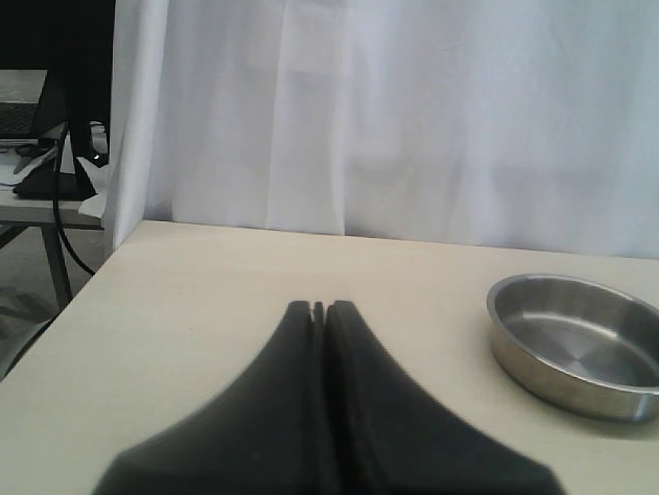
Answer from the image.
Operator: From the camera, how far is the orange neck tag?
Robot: not in view
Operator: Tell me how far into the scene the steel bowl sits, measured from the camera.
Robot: around 41.5 cm
